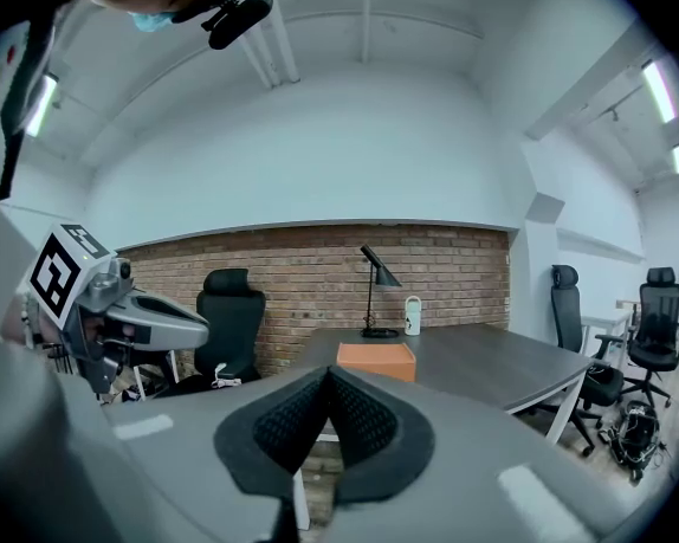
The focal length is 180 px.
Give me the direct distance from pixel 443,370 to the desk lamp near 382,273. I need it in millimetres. Looks like 573mm.
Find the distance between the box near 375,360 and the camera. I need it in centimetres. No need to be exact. About 53cm.
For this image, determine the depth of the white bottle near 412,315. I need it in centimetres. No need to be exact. Roughly 98cm.
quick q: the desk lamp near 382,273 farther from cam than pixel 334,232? no
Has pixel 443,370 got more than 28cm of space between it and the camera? yes
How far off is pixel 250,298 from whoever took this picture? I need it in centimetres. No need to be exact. 104cm.
